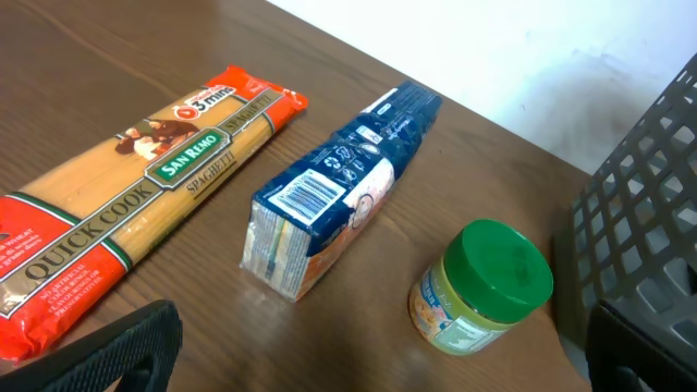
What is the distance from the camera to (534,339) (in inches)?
11.72

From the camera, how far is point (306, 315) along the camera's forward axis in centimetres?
24.7

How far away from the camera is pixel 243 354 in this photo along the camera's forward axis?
0.216 meters

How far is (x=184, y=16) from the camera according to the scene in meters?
0.494

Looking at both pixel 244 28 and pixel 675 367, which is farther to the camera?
pixel 244 28

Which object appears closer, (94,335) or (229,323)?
(94,335)

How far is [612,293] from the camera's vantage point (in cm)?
25.5

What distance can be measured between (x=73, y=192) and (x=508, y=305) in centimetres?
27.8

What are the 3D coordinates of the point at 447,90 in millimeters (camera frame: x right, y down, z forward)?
(159, -175, 583)

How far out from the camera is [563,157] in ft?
1.851

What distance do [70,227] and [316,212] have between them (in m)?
0.143

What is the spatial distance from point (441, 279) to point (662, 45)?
1.484 ft

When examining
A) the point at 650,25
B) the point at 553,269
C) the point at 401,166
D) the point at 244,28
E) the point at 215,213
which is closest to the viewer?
the point at 215,213

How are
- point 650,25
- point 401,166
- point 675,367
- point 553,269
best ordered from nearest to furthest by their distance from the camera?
point 675,367 < point 401,166 < point 553,269 < point 650,25

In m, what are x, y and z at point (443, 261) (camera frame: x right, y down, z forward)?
(0.063, 0.044, 0.240)

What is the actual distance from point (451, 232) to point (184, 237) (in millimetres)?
245

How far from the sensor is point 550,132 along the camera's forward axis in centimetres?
55.0

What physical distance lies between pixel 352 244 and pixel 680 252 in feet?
0.721

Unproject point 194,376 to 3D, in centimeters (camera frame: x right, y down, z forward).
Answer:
(-8.9, 10.2, 20.0)

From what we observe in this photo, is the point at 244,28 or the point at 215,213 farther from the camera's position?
the point at 244,28

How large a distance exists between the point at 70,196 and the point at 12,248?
0.143ft

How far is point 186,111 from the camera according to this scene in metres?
0.306

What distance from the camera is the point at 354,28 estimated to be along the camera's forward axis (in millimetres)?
590
